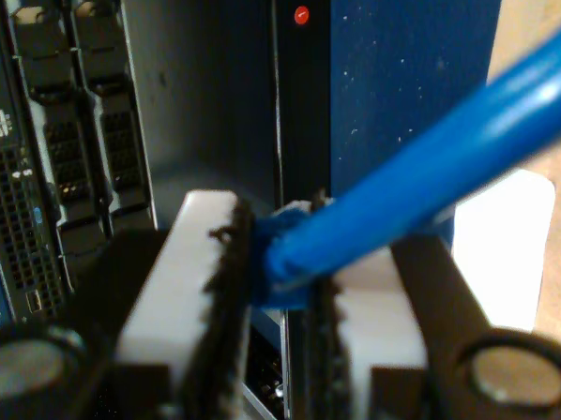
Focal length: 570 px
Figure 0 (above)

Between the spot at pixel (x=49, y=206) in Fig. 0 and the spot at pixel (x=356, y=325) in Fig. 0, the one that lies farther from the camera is the spot at pixel (x=49, y=206) in Fig. 0.
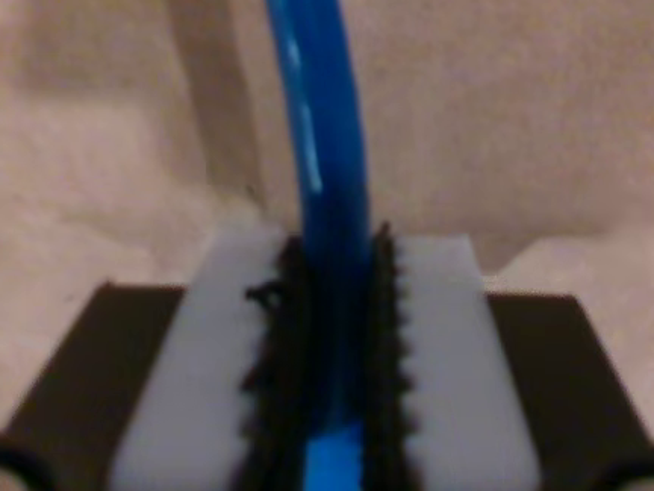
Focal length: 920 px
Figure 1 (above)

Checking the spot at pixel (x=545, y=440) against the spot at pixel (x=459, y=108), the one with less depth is the spot at pixel (x=545, y=440).
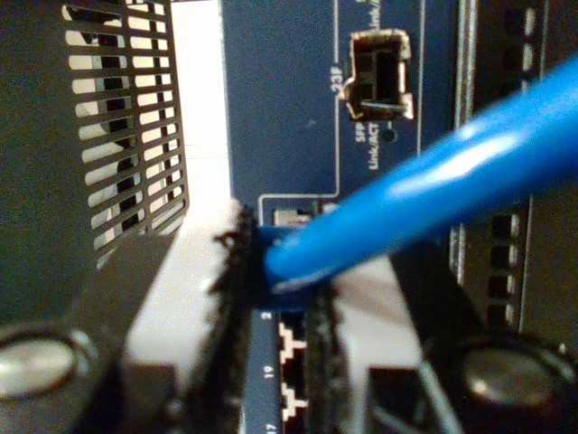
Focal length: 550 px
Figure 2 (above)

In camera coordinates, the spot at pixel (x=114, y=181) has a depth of 37.3 cm.
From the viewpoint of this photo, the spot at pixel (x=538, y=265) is 9.8 cm away.
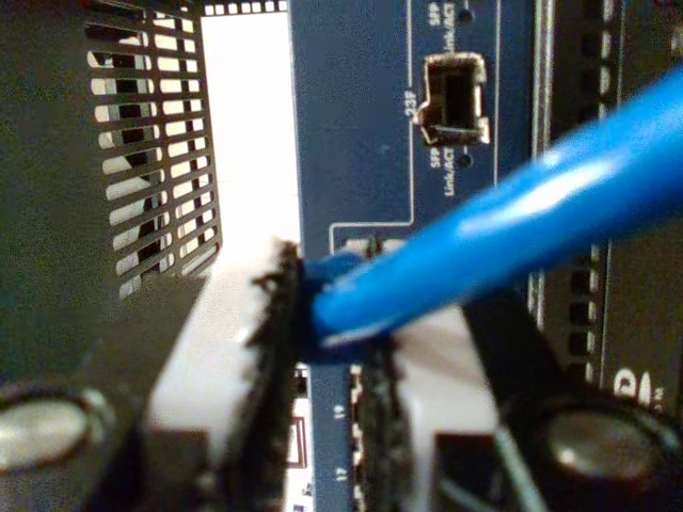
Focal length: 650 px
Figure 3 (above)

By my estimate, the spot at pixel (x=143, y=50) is 40.0 cm from the camera.
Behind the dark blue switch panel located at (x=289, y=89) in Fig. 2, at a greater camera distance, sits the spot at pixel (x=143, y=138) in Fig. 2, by 31.4 cm.
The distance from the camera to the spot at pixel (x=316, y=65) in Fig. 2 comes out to 10.3 cm.
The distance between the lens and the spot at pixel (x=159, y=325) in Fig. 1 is 8.4 cm.
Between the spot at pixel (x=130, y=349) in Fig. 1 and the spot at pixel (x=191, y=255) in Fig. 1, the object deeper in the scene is the spot at pixel (x=191, y=255) in Fig. 1.
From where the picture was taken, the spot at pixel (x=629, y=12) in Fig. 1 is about 9.6 cm away.
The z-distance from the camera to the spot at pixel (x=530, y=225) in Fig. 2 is 9.6 cm.
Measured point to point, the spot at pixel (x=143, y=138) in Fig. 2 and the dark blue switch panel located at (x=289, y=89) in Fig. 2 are 33.6 cm apart.
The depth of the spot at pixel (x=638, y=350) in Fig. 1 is 11.4 cm.
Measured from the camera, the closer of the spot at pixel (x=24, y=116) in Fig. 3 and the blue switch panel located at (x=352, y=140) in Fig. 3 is the blue switch panel located at (x=352, y=140) in Fig. 3.
